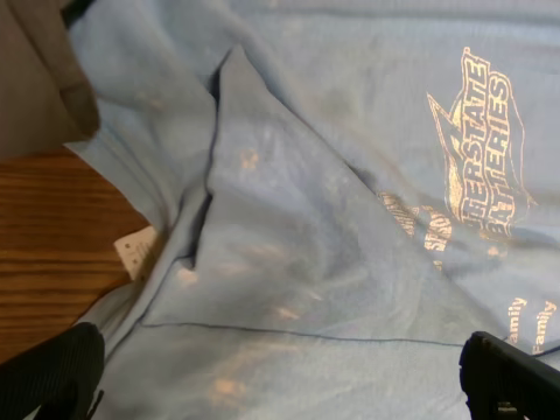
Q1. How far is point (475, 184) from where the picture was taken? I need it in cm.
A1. 22.1 cm

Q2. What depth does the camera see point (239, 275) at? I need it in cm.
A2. 20.2 cm

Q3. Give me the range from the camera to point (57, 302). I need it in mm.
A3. 187 mm

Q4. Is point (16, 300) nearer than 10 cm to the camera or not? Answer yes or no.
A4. No

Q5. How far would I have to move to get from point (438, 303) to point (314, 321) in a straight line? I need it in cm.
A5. 7.7 cm

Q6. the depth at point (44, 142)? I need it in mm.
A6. 147 mm

